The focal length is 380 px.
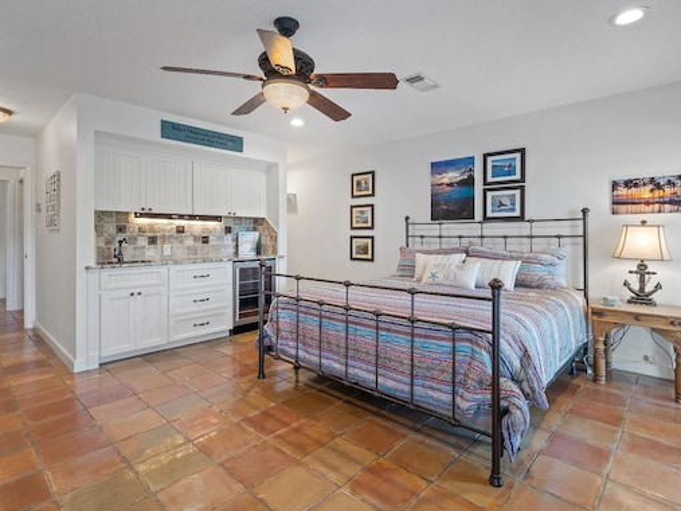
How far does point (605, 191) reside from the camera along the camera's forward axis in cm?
350

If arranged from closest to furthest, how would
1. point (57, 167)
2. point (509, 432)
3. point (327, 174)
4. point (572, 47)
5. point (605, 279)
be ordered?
point (509, 432)
point (572, 47)
point (605, 279)
point (57, 167)
point (327, 174)

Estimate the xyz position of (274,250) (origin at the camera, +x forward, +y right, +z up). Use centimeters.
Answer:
(536, -91, 7)

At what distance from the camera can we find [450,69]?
115 inches

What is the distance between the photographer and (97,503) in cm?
188

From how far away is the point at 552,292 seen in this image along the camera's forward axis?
326 centimetres

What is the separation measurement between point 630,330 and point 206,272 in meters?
4.37

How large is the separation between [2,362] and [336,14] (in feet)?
14.7

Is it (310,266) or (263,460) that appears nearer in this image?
(263,460)

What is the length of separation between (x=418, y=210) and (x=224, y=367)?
295 cm

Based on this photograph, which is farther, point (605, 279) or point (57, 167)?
point (57, 167)

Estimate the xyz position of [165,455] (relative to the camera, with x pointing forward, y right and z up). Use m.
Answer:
(2.27, -1.00, -1.15)

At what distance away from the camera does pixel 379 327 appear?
2518 mm

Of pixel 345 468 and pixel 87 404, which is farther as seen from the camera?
pixel 87 404

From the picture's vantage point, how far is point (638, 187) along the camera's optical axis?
3307mm

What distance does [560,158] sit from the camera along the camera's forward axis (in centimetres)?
374

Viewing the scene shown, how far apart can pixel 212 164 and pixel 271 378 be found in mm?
2801

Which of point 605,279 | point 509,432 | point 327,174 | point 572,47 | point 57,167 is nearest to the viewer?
point 509,432

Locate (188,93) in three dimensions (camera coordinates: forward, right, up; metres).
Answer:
(3.49, -1.39, 1.49)

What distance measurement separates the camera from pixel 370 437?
2.40 meters

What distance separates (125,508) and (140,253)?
3283 mm

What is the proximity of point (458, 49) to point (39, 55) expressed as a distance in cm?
302

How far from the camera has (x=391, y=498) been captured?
1862mm
